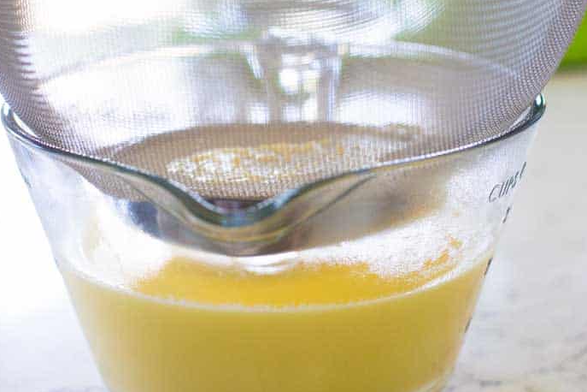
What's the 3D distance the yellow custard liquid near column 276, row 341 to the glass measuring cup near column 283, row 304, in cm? about 1.1 cm
